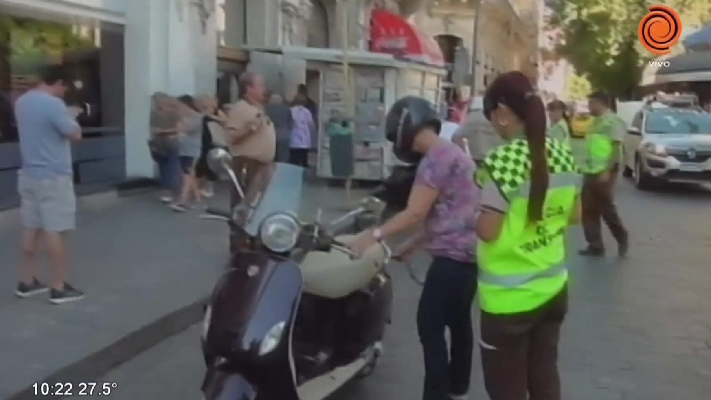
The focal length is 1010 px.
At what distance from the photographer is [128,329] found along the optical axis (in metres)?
5.31

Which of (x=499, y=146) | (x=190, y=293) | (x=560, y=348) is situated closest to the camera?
(x=499, y=146)

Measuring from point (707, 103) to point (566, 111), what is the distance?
0.43 meters

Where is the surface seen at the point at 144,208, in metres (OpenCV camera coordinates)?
(-1.75, 0.07, 8.35)

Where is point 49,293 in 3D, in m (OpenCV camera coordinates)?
(-1.85, 0.57, 6.12)

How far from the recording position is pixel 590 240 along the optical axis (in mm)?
3575

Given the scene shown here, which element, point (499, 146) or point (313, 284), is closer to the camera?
point (499, 146)

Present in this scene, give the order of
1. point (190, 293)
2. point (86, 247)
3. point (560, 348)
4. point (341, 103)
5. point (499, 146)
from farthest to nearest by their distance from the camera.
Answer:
point (86, 247)
point (190, 293)
point (341, 103)
point (560, 348)
point (499, 146)

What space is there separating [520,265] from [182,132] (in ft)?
20.7

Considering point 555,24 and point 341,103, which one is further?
point 341,103

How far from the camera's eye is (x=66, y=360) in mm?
4220

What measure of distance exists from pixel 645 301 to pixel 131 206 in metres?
5.46

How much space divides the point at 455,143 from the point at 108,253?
3.80 meters

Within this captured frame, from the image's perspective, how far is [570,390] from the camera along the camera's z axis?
14.0 feet

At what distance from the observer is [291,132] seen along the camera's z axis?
14.4 ft

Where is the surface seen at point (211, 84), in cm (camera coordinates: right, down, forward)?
(-123, -98, 857)

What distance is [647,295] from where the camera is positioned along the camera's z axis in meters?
4.12

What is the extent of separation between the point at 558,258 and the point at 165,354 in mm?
2139

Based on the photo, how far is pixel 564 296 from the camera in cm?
326

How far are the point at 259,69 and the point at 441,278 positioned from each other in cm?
193

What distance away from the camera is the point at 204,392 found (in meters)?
3.29

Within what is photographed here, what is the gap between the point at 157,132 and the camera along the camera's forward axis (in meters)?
9.59
